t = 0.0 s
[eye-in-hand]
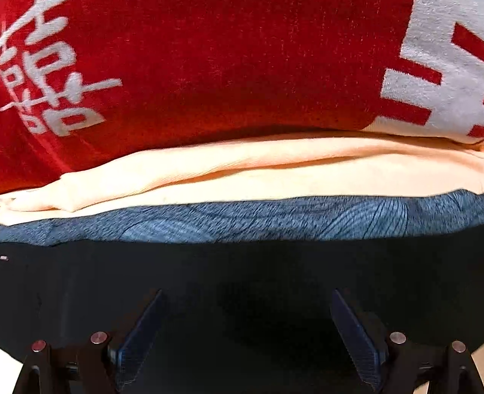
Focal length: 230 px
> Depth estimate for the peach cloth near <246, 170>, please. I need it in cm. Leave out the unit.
17.7
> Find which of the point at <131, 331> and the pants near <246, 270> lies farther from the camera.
pants near <246, 270>
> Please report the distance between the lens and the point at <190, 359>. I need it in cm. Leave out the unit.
13.0
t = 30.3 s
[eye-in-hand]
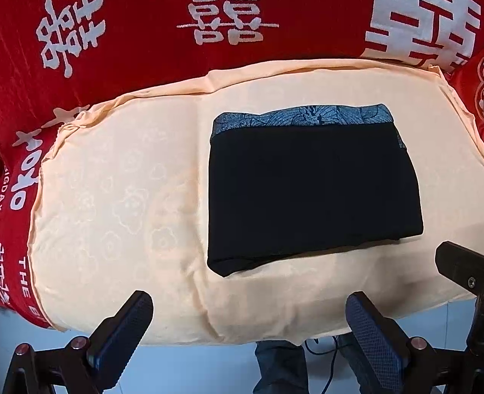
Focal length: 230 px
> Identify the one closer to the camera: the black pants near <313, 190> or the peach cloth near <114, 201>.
black pants
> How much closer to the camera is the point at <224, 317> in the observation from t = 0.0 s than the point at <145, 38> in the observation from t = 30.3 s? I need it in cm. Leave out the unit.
21.5
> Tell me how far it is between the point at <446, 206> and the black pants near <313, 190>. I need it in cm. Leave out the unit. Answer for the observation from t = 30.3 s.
27.1
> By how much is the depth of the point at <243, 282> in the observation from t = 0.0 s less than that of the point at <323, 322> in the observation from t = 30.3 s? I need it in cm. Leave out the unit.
14.6
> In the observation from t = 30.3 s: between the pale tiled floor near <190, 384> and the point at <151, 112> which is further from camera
pale tiled floor near <190, 384>
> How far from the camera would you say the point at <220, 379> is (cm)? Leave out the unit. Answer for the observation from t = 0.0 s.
12.1
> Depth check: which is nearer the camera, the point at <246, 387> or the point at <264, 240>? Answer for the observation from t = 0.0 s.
point at <246, 387>
